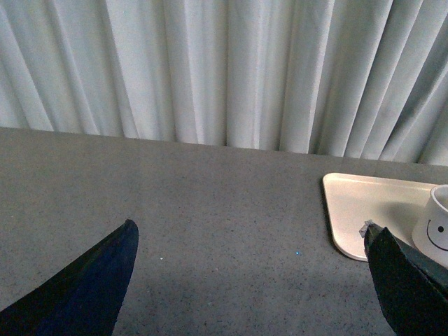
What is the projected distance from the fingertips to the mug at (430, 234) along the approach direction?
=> About 214 mm
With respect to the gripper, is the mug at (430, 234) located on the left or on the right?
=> Right
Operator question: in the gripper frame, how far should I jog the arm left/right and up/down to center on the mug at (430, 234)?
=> 280 mm right; 199 mm down
